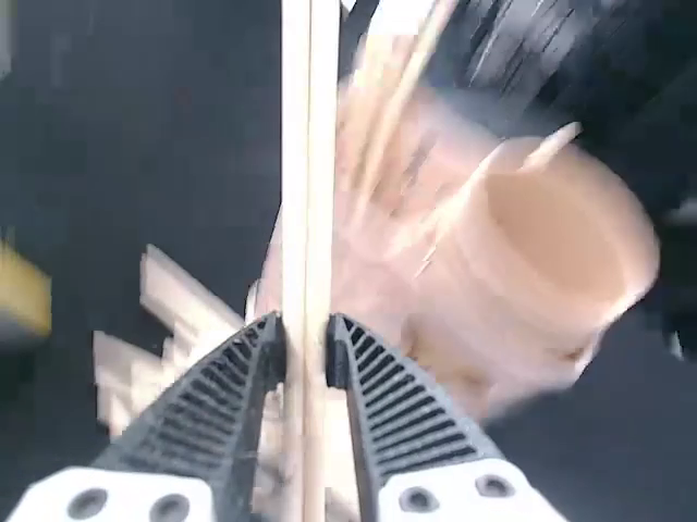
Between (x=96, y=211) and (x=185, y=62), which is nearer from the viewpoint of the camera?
(x=96, y=211)

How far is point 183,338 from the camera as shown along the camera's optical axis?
308mm

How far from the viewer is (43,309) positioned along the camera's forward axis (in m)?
0.296

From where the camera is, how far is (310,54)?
0.117 metres

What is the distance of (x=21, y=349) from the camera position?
282 millimetres

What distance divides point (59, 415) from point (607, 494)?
342 mm

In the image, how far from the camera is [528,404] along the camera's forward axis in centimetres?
34.6

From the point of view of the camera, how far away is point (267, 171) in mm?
395

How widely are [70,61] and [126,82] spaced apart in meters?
0.047

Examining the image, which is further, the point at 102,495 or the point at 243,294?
the point at 243,294

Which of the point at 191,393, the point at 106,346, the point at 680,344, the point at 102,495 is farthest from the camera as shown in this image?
the point at 680,344

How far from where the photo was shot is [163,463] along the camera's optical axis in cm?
8.1

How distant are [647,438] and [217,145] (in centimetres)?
39.0

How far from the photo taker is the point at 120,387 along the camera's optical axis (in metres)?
0.286

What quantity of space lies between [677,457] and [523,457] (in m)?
0.129

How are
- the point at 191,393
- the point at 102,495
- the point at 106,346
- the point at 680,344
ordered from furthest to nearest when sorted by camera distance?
the point at 680,344, the point at 106,346, the point at 191,393, the point at 102,495

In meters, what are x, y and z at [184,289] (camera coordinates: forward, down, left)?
(0.323, 0.023, 0.103)

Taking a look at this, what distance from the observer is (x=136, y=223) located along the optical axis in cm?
33.7

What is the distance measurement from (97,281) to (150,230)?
4.8cm

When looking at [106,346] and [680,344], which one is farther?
[680,344]

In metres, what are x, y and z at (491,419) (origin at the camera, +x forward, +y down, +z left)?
(0.333, 0.111, -0.100)

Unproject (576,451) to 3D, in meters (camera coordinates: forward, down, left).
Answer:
(0.337, 0.134, -0.159)

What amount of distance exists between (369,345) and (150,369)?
0.711 feet
